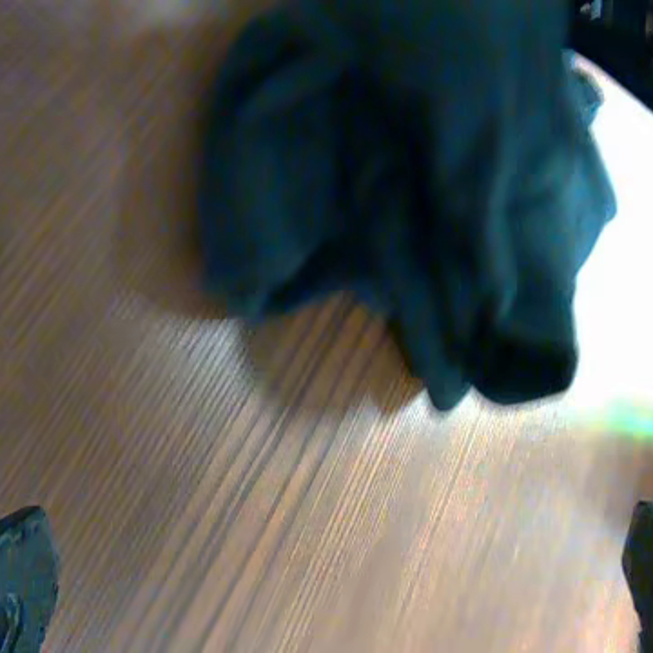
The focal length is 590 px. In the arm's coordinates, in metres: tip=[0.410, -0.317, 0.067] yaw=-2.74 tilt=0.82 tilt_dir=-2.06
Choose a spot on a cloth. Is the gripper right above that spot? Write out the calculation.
Cloth: at (405, 180)
Going straight down, the gripper lands at: (155, 460)
Gap right in the picture ~ 0.069 m
Gap up in the picture ~ 0.081 m
Picture right, in the arm's axes = (cos(yaw), sin(yaw)) = (cos(-2.74), sin(-2.74)) = (-0.920, -0.391)
Picture up, in the arm's axes = (-sin(yaw), cos(yaw)) = (0.391, -0.920)
Move = gap right * picture right + gap up * picture up = 0.069 * (-0.920, -0.391) + 0.081 * (0.391, -0.920) = (-0.032, -0.101) m
Goal = tip + move = (0.410, -0.317) + (-0.032, -0.101) = (0.378, -0.418) m
Length of the move = sqrt((-0.032)**2 + (-0.101)**2) = 0.106 m
Lined up (within 0.02 m)? 0.106 >= 0.02, so no
